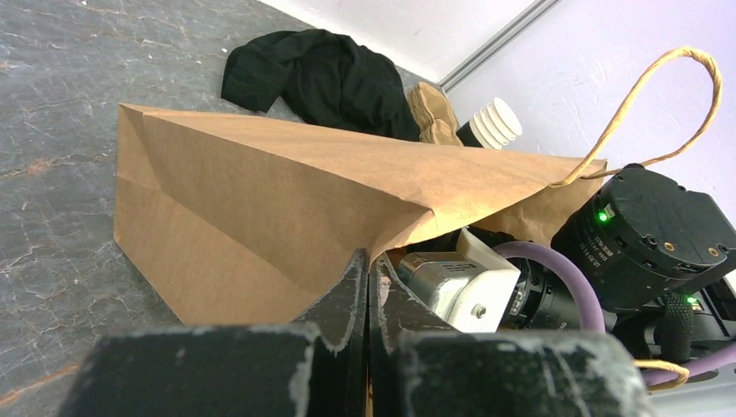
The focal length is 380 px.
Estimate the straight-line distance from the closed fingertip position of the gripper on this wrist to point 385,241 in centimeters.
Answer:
1.9

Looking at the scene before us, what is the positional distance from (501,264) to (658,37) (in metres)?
0.84

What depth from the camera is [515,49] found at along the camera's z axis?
0.93m

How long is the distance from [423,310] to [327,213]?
78 millimetres

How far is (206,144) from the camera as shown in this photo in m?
0.21

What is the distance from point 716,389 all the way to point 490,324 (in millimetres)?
367

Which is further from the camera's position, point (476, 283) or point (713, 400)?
point (713, 400)

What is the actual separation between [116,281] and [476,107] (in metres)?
0.91

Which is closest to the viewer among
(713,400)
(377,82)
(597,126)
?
(713,400)

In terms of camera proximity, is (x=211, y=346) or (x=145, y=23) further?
(x=145, y=23)

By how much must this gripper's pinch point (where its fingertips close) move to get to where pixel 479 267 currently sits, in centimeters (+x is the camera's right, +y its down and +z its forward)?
(4.6, 0.6, 0.9)

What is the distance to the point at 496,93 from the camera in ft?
3.17

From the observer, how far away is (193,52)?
483 millimetres

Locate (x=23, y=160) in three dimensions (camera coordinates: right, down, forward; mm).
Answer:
(-290, -41, 308)

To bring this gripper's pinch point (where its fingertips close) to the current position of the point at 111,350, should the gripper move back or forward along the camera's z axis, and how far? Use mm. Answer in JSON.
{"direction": "back", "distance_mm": 117}

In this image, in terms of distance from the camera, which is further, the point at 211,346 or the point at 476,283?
the point at 476,283

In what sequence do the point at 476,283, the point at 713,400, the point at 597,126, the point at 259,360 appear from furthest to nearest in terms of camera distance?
the point at 597,126, the point at 713,400, the point at 476,283, the point at 259,360

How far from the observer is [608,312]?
20.0 centimetres

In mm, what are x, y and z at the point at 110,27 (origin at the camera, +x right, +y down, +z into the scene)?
(-297, -206, 419)

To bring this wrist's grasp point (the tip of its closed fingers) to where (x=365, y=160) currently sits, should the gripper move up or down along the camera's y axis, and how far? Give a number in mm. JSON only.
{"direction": "up", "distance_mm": 41}

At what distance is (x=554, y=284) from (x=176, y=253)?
243 millimetres

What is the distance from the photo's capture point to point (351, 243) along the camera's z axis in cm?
15.0

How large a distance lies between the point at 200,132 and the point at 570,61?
0.88 metres

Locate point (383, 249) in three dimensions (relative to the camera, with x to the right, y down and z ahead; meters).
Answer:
(0.003, 0.014, 0.129)

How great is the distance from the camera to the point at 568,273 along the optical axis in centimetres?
17.7

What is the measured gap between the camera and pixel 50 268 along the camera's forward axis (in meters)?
0.29

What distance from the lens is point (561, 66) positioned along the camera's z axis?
0.86 metres
